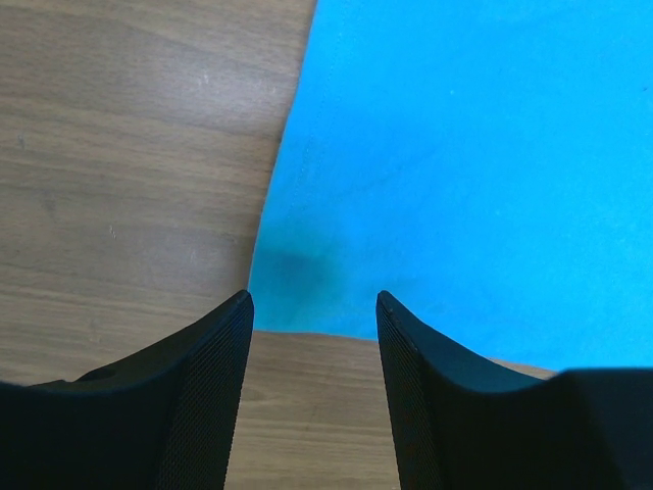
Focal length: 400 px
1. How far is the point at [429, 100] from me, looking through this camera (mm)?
166 mm
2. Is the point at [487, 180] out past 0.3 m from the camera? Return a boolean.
False
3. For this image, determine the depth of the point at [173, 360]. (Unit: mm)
83 mm
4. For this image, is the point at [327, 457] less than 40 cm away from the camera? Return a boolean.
True
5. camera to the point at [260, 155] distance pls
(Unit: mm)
167 mm
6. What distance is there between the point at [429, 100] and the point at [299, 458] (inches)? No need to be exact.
7 in
